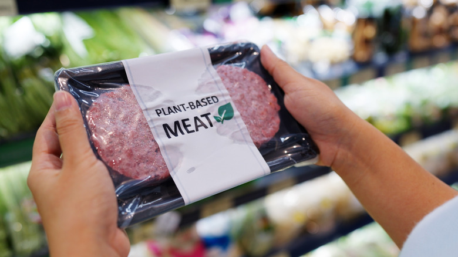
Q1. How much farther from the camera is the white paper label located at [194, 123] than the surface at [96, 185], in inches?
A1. Around 2.5 inches

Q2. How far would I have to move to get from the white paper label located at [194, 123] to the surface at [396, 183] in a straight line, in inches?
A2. Around 9.1 inches

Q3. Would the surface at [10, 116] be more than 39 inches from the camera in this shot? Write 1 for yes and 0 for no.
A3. 0

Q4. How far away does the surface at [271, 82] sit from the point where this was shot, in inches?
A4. Around 18.8 inches

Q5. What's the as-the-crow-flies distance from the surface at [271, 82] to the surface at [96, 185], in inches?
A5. Around 8.9 inches

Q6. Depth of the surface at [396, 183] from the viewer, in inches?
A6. Around 18.3 inches

